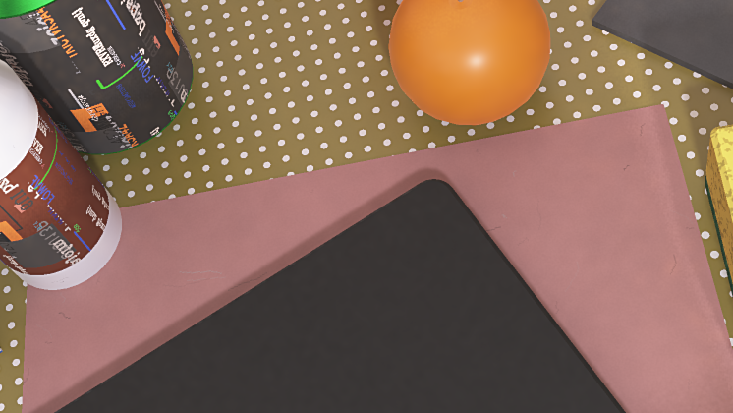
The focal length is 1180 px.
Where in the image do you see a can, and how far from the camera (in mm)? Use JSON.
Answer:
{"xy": [74, 35], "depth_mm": 456}

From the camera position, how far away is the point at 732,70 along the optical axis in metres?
0.487

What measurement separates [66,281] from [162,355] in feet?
0.205

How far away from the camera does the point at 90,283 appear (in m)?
0.500

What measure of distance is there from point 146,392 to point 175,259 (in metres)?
0.064

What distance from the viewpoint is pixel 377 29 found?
53.6cm

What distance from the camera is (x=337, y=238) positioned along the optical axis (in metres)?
0.475

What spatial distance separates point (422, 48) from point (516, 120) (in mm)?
63

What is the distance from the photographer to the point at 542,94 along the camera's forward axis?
0.503 meters

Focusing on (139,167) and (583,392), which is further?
(139,167)

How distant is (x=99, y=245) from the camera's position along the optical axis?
494 millimetres

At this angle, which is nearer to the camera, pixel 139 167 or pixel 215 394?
pixel 215 394

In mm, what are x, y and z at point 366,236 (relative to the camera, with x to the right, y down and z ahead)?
(0, 12, 473)

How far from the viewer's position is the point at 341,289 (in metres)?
0.464

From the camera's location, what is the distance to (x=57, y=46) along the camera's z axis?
0.457 m

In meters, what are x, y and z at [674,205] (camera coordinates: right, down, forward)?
(0.122, -0.001, 0.467)

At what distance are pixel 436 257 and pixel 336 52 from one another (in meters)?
0.122
